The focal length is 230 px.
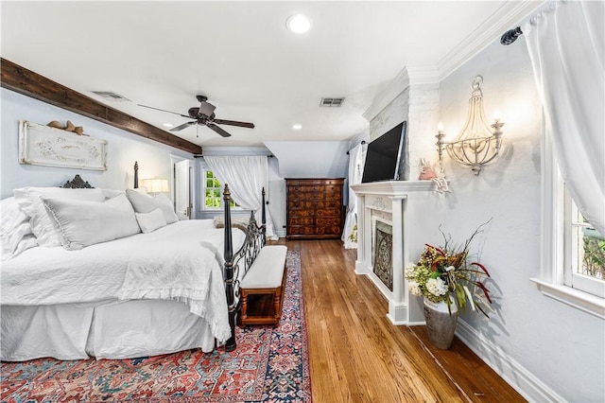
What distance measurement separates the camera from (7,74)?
6.67 feet

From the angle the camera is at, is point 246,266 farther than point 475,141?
Yes

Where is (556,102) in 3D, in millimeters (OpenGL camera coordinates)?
(1231, 479, -1106)

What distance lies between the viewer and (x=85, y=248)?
1.80 m

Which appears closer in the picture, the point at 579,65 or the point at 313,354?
the point at 579,65

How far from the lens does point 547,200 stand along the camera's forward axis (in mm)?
1238

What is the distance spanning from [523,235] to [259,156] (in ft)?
17.2

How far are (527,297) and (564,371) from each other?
361mm

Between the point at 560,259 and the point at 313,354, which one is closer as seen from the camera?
the point at 560,259

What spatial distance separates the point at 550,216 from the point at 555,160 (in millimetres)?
296

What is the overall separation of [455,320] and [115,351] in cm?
260

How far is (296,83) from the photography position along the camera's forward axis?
244 centimetres

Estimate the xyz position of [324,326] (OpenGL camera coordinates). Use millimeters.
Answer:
(205, -1154, -2102)

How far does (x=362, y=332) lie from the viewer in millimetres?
2025

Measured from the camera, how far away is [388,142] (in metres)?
2.56

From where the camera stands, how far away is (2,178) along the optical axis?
6.88 ft

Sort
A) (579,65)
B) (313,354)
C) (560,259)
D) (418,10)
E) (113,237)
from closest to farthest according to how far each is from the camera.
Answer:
(579,65) → (560,259) → (418,10) → (313,354) → (113,237)

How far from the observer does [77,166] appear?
2.77 metres

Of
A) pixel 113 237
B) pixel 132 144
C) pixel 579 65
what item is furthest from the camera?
pixel 132 144

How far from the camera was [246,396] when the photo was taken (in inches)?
55.4

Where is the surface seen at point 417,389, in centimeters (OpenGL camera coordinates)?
(73, -119, -145)

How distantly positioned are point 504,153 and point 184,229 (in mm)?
3012

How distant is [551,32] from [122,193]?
386 cm
